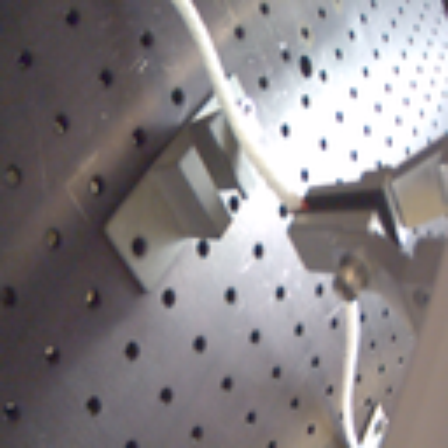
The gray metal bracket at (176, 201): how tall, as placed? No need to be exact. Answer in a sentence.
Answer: I'd say 3 centimetres.
